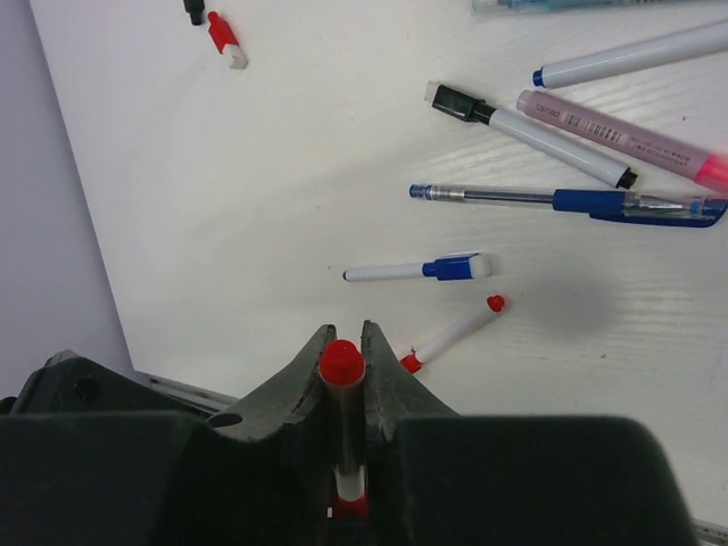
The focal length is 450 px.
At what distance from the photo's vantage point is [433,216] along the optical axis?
263mm

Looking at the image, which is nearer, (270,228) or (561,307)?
(561,307)

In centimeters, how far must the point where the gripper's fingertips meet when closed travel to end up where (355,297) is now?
17.4

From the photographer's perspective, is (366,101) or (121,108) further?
(121,108)

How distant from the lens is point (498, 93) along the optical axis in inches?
8.71

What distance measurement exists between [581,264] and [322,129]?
0.19 metres

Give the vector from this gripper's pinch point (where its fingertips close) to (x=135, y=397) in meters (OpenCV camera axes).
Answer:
(-0.070, 0.021, -0.003)

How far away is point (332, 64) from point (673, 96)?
193 millimetres

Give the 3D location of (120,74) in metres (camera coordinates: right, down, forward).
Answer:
(-0.272, -0.223, 0.491)

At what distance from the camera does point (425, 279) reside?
27.7 cm

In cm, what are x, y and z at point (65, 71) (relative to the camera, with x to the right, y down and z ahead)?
(-40.3, -27.5, 59.6)

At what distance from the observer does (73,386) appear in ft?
0.43

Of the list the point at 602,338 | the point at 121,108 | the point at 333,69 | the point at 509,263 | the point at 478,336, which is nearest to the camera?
the point at 602,338

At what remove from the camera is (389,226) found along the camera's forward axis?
0.29 metres

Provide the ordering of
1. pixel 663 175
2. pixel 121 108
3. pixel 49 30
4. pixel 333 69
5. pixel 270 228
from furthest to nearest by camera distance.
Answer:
pixel 49 30
pixel 121 108
pixel 270 228
pixel 333 69
pixel 663 175

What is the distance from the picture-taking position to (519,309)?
0.24 meters

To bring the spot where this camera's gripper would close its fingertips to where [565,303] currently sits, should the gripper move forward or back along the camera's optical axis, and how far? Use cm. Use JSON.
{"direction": "forward", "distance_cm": 7.4}

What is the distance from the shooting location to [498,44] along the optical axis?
0.706 ft

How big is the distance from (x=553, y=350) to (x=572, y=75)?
0.13 meters

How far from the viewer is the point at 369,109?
0.28 m

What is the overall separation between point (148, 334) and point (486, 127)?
547mm

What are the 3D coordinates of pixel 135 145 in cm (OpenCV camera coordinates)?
(-26.0, -14.8, 50.4)

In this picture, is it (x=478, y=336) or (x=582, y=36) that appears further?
(x=478, y=336)

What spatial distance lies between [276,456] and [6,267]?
74.1cm

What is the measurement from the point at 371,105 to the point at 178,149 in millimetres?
256

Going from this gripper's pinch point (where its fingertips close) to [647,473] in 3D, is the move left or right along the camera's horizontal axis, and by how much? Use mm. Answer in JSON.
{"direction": "right", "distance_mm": 26}

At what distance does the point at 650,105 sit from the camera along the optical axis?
181mm
